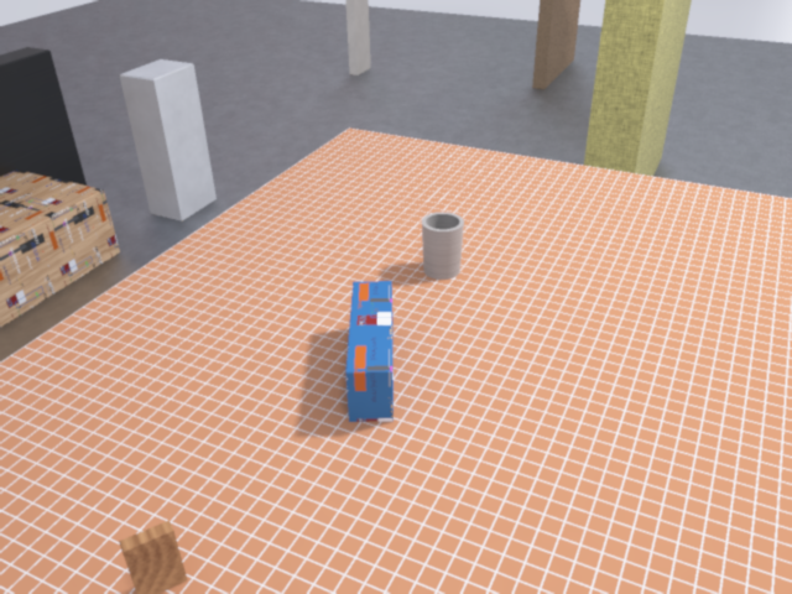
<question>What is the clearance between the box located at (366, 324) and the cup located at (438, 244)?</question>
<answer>about 10.3 cm</answer>
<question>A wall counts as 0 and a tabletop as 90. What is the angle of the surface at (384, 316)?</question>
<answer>about 89 deg</answer>
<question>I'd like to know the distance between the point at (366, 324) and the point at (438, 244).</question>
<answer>about 18.4 cm</answer>
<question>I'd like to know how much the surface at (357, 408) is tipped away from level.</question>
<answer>about 90 deg</answer>
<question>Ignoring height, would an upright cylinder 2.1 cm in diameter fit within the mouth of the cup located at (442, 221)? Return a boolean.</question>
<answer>true</answer>
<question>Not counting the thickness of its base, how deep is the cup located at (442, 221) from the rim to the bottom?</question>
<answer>about 6.2 cm</answer>
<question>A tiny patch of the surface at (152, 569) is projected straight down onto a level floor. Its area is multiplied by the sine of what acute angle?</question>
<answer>about 0 deg</answer>
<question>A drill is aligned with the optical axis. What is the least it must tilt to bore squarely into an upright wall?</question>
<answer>about 33 deg</answer>
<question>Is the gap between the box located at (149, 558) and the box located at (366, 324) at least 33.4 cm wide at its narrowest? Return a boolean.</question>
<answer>false</answer>
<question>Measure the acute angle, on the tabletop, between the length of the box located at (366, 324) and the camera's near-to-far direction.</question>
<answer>about 0 deg</answer>
